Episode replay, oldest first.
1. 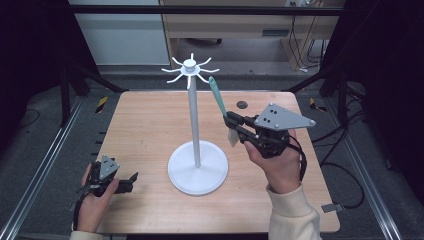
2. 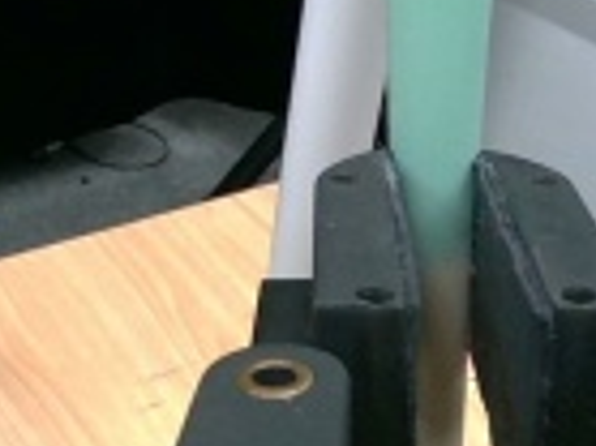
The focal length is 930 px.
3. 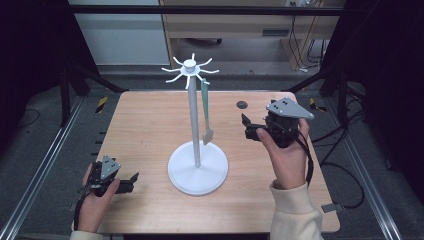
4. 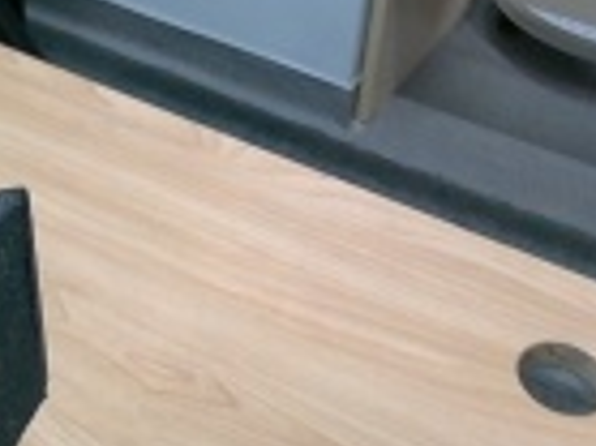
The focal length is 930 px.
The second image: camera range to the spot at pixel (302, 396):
2.7 inches
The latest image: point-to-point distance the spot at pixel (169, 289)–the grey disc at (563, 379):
8.3 inches
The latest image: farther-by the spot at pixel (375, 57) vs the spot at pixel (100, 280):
43.5 inches
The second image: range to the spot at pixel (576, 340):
2.9 inches
